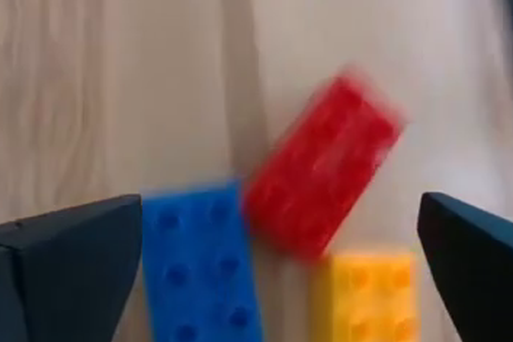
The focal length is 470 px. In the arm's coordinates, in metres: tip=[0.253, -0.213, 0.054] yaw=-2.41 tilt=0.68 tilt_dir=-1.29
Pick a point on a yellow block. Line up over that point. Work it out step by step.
Yellow block: at (366, 319)
Going straight down, the gripper lands at: (233, 225)
Offset right in the image ≈ 0.045 m
Offset up in the image ≈ -0.029 m
Image right, in the arm's axes = (cos(yaw), sin(yaw)) = (cos(-2.41), sin(-2.41)) = (-0.744, -0.668)
Image up, in the arm's axes = (-sin(yaw), cos(yaw)) = (0.668, -0.744)
Move = offset right × image right + offset up × image up = 0.045 × (-0.744, -0.668) + (-0.029) × (0.668, -0.744) = (-0.053, -0.008) m
Target = tip + move = (0.253, -0.213) + (-0.053, -0.008) = (0.200, -0.221) m
Length of the move = √((-0.053)² + (-0.008)²) = 0.054 m
Lined up already (within 0.02 m)? 0.054 ≥ 0.02, so no
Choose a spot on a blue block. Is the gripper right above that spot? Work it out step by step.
Blue block: at (204, 290)
Going straight down, the gripper lands at: (233, 225)
Offset right in the image ≈ -0.008 m
Offset up in the image ≈ -0.018 m
Image right, in the arm's axes = (cos(yaw), sin(yaw)) = (cos(-2.41), sin(-2.41)) = (-0.744, -0.668)
Image up, in the arm's axes = (-sin(yaw), cos(yaw)) = (0.668, -0.744)
Move = offset right × image right + offset up × image up = -0.008 × (-0.744, -0.668) + (-0.018) × (0.668, -0.744) = (-0.006, 0.019) m
Target = tip + move = (0.253, -0.213) + (-0.006, 0.019) = (0.247, -0.194) m
Length of the move = √((-0.006)² + 0.019²) = 0.01992 m
Lined up (within 0.02 m)? 0.01992 < 0.02, so yes
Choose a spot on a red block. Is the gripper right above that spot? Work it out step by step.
Red block: at (323, 165)
Going straight down, the gripper lands at: (233, 225)
Offset right in the image ≈ 0.032 m
Offset up in the image ≈ 0.021 m
Image right, in the arm's axes = (cos(yaw), sin(yaw)) = (cos(-2.41), sin(-2.41)) = (-0.744, -0.668)
Image up, in the arm's axes = (-sin(yaw), cos(yaw)) = (0.668, -0.744)
Move = offset right × image right + offset up × image up = 0.032 × (-0.744, -0.668) + 0.021 × (0.668, -0.744) = (-0.010, -0.037) m
Target = tip + move = (0.253, -0.213) + (-0.010, -0.037) = (0.243, -0.250) m
Length of the move = √((-0.010)² + (-0.037)²) = 0.038 m
Lined up (within 0.02 m)? 0.038 ≥ 0.02, so no
